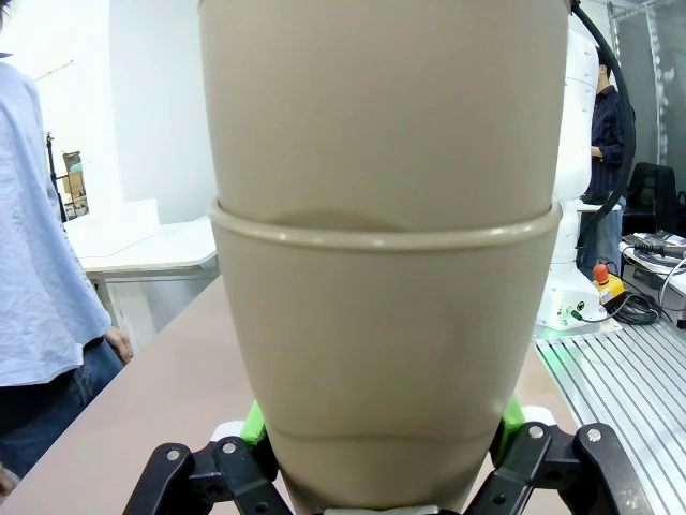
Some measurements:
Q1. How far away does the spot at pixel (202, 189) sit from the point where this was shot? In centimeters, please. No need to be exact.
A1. 268 centimeters

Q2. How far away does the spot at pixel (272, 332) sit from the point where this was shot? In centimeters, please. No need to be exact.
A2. 7 centimeters

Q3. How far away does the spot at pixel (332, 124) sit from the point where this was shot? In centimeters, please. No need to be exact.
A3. 5 centimeters

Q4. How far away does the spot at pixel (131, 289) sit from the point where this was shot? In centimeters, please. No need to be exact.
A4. 183 centimeters

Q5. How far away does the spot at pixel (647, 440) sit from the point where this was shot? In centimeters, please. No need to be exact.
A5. 42 centimeters

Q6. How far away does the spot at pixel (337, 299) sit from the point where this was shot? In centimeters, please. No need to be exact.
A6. 6 centimeters

